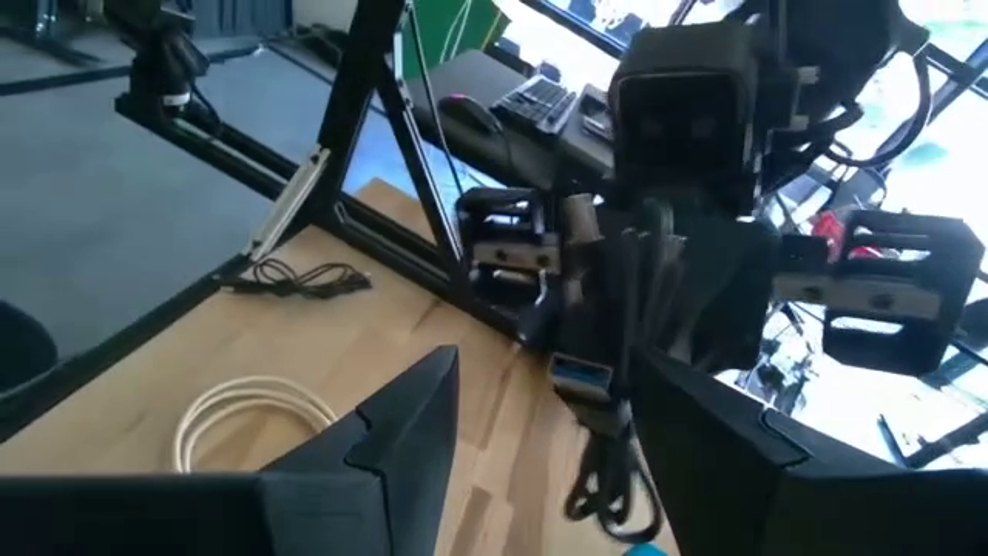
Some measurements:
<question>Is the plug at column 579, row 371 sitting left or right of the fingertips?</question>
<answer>right</answer>
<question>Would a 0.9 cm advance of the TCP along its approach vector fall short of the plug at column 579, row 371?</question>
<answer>yes</answer>
